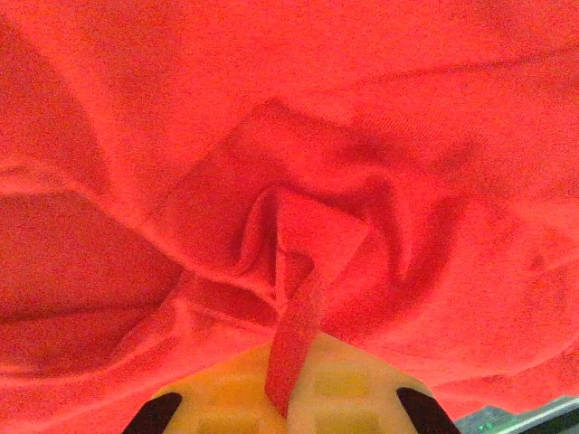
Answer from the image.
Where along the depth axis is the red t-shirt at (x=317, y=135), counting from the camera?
Somewhere near 8.6 centimeters.
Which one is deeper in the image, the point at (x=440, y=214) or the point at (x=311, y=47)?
That's the point at (x=440, y=214).
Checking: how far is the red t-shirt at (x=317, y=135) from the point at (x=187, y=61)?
Straight line: 3.3 centimeters.
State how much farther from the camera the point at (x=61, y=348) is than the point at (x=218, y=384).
Roughly 2.1 centimeters farther from the camera.
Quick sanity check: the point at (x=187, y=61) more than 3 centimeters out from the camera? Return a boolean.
true
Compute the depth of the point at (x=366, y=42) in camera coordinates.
Its depth is about 8.0 centimeters.
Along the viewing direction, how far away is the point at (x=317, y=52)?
7.8 centimeters or so.
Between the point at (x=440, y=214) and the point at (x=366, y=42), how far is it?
That's roughly 5.7 centimeters.
